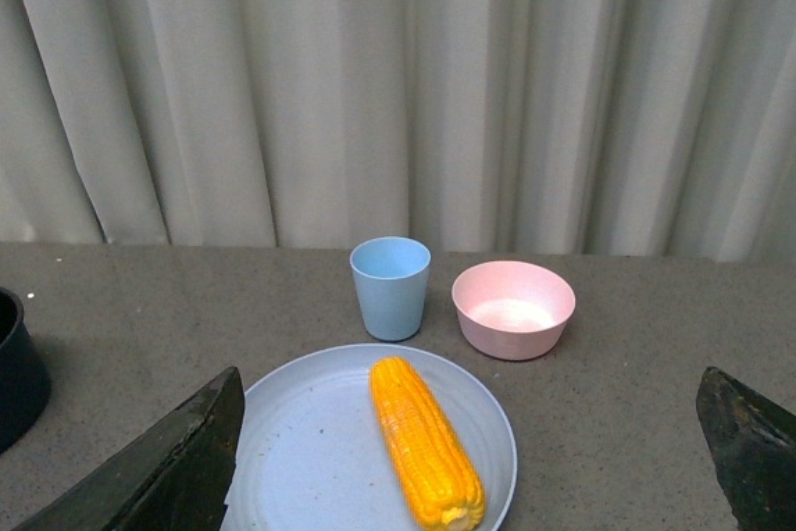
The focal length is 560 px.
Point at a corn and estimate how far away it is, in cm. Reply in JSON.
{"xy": [425, 445], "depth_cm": 37.8}
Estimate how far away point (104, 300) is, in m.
0.617
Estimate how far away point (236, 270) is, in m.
0.667
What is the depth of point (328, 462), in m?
0.420
